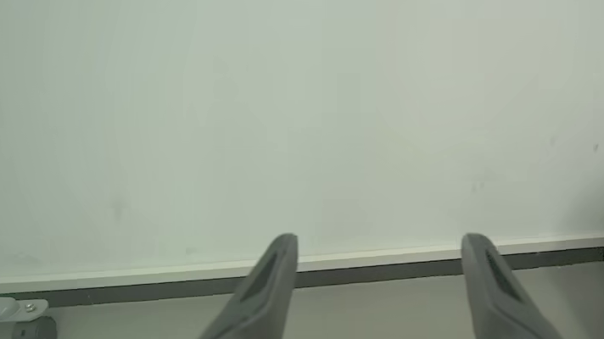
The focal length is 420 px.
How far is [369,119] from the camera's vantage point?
60.3 cm

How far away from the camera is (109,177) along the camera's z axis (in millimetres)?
652

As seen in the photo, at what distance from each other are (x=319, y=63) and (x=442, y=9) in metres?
0.17

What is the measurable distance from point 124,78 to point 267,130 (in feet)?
0.62

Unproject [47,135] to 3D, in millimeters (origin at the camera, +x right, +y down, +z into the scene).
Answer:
(-342, -44, 628)

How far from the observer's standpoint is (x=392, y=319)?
65.6cm

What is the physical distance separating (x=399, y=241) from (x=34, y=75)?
56.9 centimetres

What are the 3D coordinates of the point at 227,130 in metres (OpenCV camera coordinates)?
(-0.100, -0.052, 0.618)

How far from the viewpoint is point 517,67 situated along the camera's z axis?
561 mm

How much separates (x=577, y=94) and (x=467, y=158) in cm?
18.7

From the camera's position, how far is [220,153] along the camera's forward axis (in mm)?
632

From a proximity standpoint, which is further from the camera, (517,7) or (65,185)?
(65,185)

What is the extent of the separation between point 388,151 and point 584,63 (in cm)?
31.3

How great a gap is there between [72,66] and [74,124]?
0.256 ft

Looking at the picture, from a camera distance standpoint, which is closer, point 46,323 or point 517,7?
point 517,7

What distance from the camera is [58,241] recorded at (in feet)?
2.31

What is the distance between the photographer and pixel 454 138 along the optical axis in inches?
24.01

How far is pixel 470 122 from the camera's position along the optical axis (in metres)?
0.60

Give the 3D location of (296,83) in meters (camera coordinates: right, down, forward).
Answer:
(-0.003, -0.115, 0.585)

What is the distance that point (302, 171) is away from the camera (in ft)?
2.10

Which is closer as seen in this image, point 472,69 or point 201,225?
point 472,69
